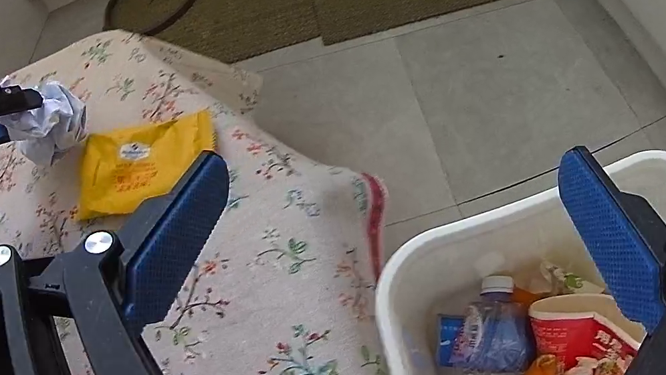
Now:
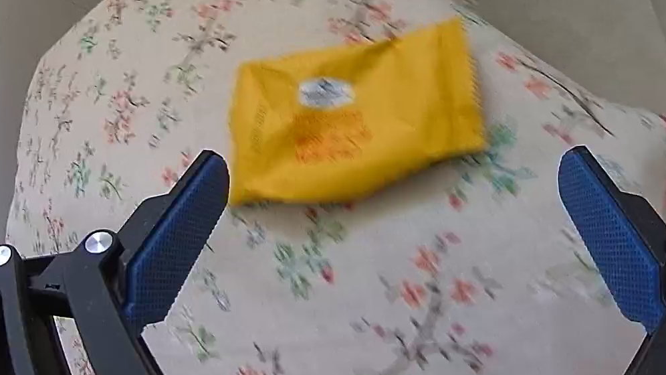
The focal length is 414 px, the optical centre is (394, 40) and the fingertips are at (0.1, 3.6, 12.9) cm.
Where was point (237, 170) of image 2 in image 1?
[83, 198]
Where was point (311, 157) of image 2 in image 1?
[124, 187]
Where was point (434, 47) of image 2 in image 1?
[195, 126]
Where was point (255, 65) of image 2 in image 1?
[96, 135]
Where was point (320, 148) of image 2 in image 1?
[129, 182]
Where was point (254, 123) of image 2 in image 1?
[94, 170]
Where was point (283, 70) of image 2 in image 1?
[111, 138]
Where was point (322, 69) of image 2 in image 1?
[134, 137]
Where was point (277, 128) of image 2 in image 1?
[106, 172]
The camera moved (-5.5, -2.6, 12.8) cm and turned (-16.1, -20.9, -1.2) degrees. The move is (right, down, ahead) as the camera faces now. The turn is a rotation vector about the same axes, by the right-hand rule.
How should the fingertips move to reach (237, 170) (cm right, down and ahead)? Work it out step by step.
Same point in image 1: (83, 198)
Lens distortion: too large to triangulate
Depth by eye ≈ 18.3 cm
Right of the camera ≈ -7.6 cm
Down from the camera ≈ 6.3 cm
From the fingertips = (right, down, depth) - fingertips = (-7.6, 6.3, 18.3) - (0.1, 3.6, 12.9) = (-7.7, 2.7, 5.4) cm
If I closed now, would that point be between the fingertips? no
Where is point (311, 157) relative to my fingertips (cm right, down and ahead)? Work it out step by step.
Same point in image 1: (124, 187)
Lens distortion: too large to triangulate
Depth by eye ≈ 17.4 cm
Right of the camera ≈ -3.6 cm
Down from the camera ≈ 5.1 cm
From the fingertips = (right, down, depth) - fingertips = (-3.6, 5.1, 17.4) - (0.1, 3.6, 12.9) = (-3.7, 1.5, 4.5) cm
If I closed now, would that point be between the fingertips? no
